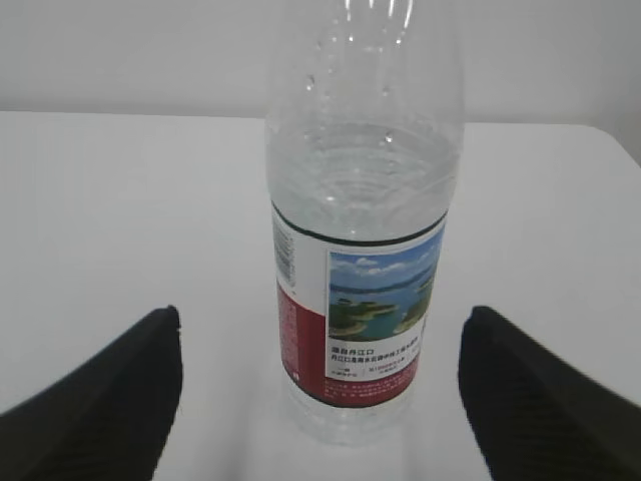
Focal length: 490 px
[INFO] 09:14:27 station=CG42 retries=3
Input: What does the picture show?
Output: A clear plastic bottle with a red and white label stands on a white surface, between two dark, blurry gripper fingers.
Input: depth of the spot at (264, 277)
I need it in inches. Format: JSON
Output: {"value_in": 12}
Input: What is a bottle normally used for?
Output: Holding drinks.
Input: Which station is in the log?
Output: The station in the log is CG42.
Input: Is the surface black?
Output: No, it's white.
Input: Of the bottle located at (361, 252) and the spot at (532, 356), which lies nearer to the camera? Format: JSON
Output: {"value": "spot at (532, 356)"}
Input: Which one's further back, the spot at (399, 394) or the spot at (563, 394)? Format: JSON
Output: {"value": "spot at (399, 394)"}
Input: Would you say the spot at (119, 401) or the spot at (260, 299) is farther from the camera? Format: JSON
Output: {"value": "spot at (260, 299)"}
